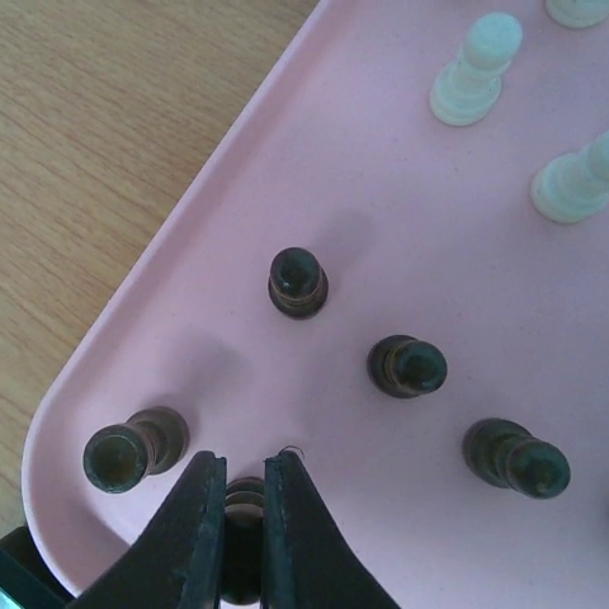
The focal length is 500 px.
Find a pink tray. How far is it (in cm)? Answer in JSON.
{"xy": [336, 164], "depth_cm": 13.2}
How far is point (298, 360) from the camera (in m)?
0.128
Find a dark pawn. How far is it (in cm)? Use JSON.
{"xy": [503, 453], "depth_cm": 10.2}
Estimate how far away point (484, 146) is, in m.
0.128
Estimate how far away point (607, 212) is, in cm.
12.2
